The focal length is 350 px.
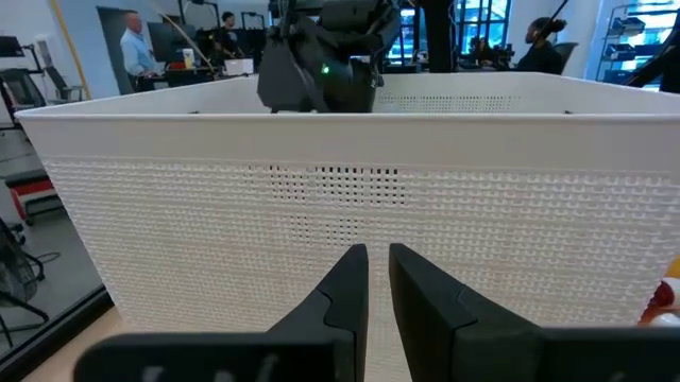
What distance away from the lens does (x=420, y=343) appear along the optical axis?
0.076 meters

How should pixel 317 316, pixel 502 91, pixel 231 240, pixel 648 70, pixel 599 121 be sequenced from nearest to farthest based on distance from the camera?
pixel 317 316 → pixel 599 121 → pixel 231 240 → pixel 502 91 → pixel 648 70

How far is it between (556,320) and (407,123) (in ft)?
0.391

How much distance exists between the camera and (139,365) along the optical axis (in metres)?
0.035

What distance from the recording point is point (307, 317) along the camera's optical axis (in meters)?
0.062

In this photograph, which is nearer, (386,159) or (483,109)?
(386,159)

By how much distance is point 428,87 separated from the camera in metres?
0.392

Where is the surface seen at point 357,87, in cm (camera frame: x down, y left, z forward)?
(-9.6, -1.3, 30.9)

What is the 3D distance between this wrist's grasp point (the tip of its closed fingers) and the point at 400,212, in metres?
0.046

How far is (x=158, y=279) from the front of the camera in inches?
8.13

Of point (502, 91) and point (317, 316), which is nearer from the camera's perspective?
point (317, 316)

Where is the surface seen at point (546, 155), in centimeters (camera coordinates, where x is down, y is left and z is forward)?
(-1.4, -7.6, 12.7)

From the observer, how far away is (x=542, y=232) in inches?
5.49

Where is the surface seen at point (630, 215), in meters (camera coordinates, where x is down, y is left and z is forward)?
(0.008, -0.112, 0.133)

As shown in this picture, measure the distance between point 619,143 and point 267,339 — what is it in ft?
0.460

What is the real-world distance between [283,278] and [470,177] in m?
0.108

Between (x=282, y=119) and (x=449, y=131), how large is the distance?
0.223ft

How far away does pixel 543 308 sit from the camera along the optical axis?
0.159 meters

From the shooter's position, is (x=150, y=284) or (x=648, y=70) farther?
(x=648, y=70)

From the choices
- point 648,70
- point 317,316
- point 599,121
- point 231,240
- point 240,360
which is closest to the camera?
point 240,360

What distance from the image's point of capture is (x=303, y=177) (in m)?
0.154

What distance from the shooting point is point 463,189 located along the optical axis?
140 mm

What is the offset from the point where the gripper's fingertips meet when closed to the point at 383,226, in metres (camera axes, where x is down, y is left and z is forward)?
(-0.004, -0.008, 0.047)

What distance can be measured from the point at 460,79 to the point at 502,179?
0.283 meters

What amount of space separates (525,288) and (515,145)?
70 millimetres

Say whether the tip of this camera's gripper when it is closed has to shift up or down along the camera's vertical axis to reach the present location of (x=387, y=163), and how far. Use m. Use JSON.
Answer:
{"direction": "up", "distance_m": 0.032}

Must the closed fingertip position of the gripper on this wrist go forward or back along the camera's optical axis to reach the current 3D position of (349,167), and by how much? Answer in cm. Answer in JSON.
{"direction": "forward", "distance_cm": 3.8}
